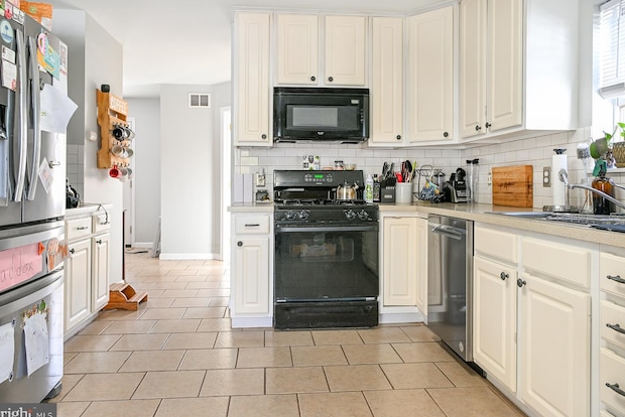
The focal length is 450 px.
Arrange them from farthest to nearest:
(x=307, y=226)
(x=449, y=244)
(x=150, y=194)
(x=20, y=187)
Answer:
1. (x=150, y=194)
2. (x=307, y=226)
3. (x=449, y=244)
4. (x=20, y=187)

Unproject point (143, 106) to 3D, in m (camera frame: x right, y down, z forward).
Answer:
(-2.80, -1.69, 7.38)

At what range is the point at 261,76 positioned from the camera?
11.3ft

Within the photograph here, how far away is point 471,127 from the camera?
3169 mm

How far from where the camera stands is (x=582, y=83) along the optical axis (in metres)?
2.48

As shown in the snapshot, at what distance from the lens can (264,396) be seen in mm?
2153

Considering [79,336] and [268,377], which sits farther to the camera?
[79,336]

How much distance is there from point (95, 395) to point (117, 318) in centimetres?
138

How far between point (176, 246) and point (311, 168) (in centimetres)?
343

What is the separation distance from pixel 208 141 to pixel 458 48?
401 centimetres

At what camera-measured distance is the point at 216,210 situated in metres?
6.45

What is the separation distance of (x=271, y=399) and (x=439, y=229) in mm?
1434

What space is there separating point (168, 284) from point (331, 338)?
2.38m

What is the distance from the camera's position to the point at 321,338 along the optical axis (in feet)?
9.84

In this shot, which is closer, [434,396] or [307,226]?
[434,396]

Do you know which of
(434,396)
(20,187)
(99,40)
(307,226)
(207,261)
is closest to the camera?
(20,187)

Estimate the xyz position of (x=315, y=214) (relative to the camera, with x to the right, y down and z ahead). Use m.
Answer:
(0.02, 0.04, 3.13)

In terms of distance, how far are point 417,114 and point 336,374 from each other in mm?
2112

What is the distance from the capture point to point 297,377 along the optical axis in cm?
238

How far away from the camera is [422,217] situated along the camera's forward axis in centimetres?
314

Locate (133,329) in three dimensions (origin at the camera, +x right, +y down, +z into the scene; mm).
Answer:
(-1280, 869, 3176)

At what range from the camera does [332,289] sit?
10.5 ft

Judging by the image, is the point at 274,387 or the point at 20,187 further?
the point at 274,387
